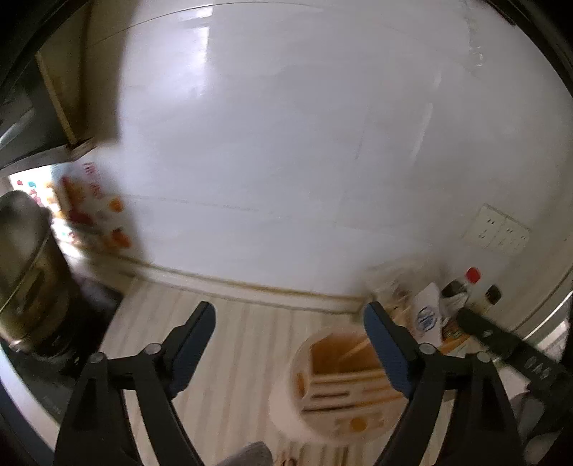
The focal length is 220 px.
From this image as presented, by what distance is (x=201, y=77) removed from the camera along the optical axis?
0.647 feet

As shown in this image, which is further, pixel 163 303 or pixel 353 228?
pixel 163 303

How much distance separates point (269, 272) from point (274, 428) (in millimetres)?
306

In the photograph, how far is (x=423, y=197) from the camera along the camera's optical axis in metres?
0.289

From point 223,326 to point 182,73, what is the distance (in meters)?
0.452

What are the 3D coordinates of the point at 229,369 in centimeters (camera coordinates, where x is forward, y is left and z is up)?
(35.6, 11.2, -23.8)

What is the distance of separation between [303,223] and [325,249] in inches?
2.61

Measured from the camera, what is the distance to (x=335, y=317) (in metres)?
0.476

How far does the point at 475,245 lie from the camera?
13.44 inches

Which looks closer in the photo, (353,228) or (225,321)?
(353,228)

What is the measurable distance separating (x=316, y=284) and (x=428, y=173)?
300 mm

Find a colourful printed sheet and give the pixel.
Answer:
(96, 208)

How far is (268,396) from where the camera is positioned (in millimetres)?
329

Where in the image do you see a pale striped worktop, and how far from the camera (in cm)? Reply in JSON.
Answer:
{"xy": [229, 343], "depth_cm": 39.6}

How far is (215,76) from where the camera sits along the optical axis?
19.8 cm

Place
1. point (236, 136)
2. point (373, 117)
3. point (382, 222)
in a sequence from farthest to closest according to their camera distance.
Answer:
point (382, 222), point (236, 136), point (373, 117)

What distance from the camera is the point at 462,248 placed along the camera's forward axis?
35.0cm

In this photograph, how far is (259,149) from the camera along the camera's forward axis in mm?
266

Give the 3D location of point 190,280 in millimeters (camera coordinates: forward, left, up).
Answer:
(455, 220, -83)
